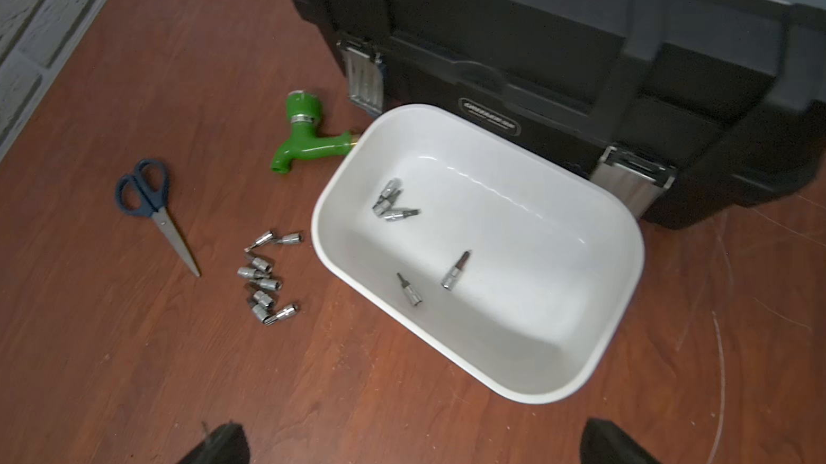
Q1. If you push the black toolbox at pixel (661, 78) toward the centre of the photo, on which side of it are you, left or right?
A1. Right.

Q2. To get the scissors farther from the gripper, should someone slide it right or left in the camera image?
A2. Left.

Q3. Would moving the gripper right in the camera's view bring it closer to the scissors?
A3. No.

